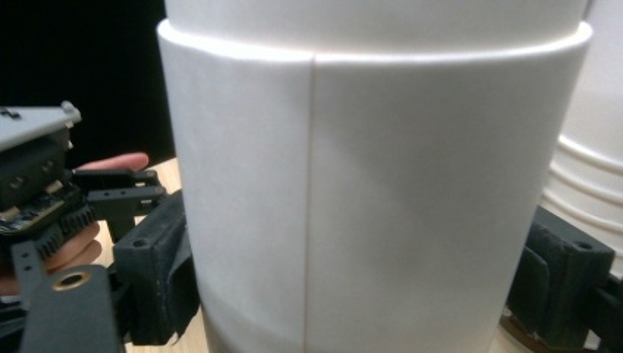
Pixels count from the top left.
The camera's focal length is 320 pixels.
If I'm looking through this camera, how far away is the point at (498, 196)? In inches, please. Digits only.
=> 1.9
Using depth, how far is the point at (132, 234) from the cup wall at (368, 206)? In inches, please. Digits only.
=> 2.1
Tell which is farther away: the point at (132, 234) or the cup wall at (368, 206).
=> point at (132, 234)
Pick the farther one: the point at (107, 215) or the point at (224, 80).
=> point at (107, 215)
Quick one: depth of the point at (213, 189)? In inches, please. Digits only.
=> 2.0
